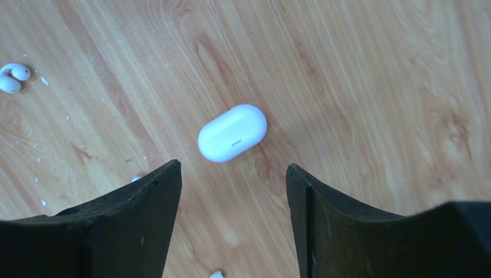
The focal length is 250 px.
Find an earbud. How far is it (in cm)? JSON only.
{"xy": [15, 69], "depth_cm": 21.9}
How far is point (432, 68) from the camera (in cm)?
23.6
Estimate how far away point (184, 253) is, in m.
0.274
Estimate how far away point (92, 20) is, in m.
0.221
